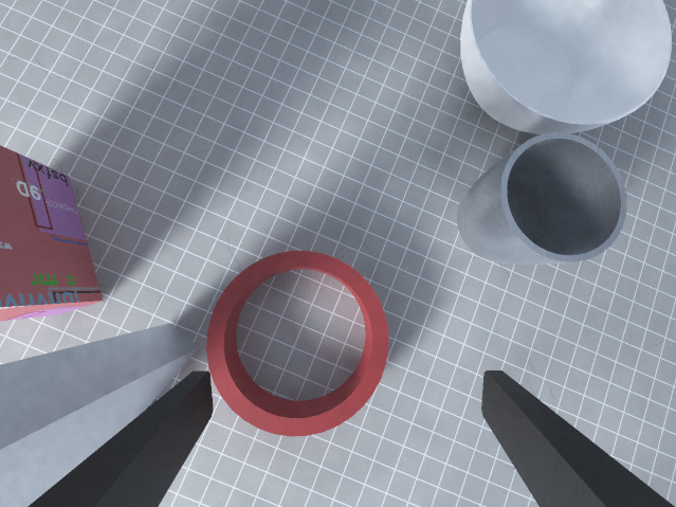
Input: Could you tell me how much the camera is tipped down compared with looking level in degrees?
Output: Approx. 83 degrees
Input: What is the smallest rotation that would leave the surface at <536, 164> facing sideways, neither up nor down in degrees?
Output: Approx. 4 degrees
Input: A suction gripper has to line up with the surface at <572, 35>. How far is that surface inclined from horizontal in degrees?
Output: Approx. 52 degrees
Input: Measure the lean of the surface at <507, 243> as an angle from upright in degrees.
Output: Approx. 1 degree
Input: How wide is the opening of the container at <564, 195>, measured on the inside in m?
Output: Approx. 0.056 m
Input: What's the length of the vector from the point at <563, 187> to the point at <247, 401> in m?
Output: Approx. 0.207 m
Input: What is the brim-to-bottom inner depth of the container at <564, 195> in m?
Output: Approx. 0.051 m
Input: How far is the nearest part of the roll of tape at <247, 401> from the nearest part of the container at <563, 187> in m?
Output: Approx. 0.066 m
